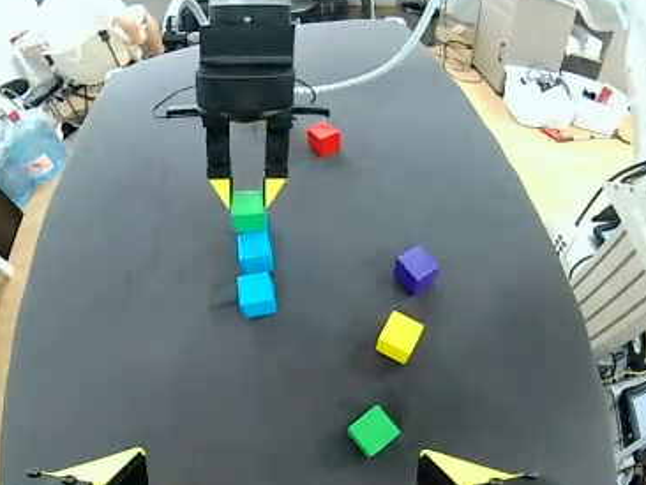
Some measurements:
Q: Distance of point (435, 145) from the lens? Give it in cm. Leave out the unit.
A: 48.4
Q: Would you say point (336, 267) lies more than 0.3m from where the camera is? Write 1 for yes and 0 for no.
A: 1
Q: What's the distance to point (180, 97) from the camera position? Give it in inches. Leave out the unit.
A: 23.8
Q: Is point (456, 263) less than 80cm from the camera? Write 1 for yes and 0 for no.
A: 1
